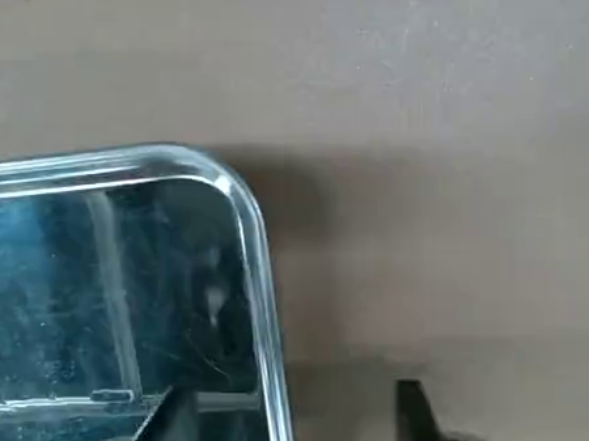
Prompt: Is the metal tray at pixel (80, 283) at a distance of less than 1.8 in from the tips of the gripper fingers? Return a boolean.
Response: False

